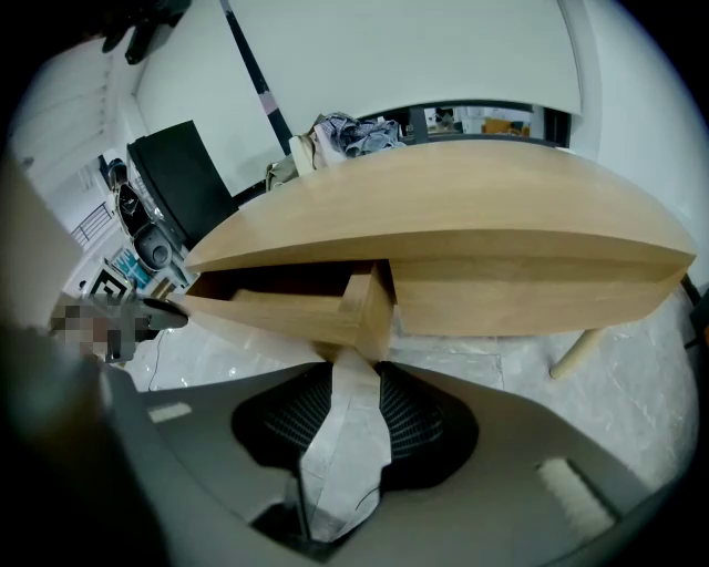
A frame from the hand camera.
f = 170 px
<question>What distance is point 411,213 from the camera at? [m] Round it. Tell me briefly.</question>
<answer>The camera is separated from point 411,213 by 0.09 metres.</answer>
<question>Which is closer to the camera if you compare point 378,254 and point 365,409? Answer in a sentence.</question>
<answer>From the camera's viewpoint, the closer of point 378,254 and point 365,409 is point 378,254.</answer>
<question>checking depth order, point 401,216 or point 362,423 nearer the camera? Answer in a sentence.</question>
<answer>When point 401,216 and point 362,423 are compared by distance to the camera, the closer is point 401,216.</answer>
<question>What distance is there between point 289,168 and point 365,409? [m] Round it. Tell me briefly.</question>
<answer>distance from point 289,168 to point 365,409 is roughly 1.15 metres</answer>
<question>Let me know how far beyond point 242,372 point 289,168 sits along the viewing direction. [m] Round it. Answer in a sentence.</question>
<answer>Along the optical axis, point 289,168 is offset behind point 242,372 by 0.29 metres.</answer>
